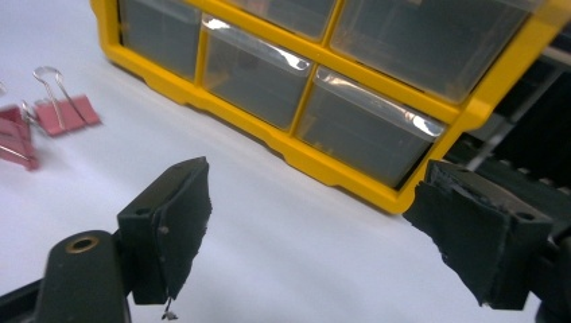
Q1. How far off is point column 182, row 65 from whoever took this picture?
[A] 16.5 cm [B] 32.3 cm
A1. [B]

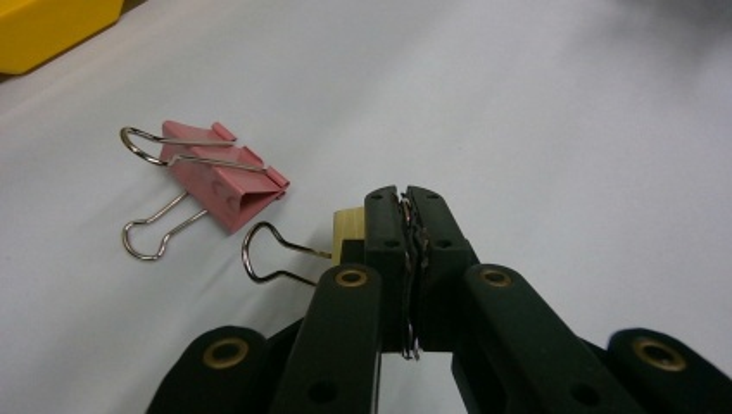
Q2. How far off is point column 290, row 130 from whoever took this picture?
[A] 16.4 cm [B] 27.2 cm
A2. [A]

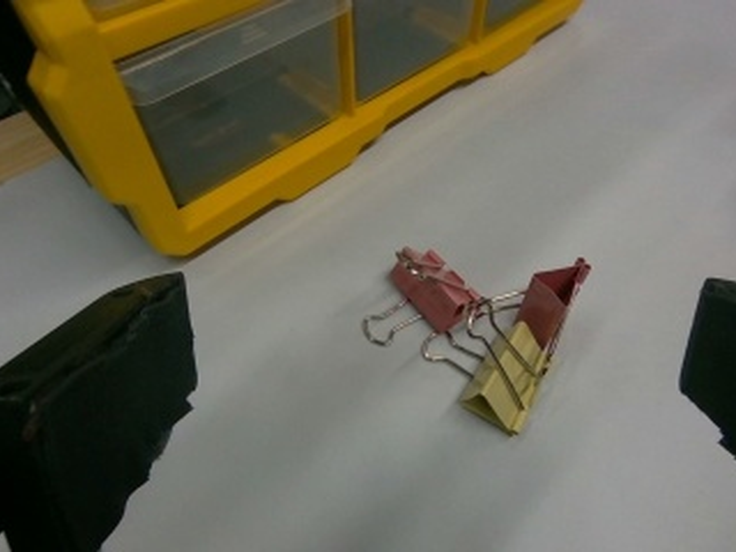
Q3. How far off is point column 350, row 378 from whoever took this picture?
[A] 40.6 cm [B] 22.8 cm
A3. [B]

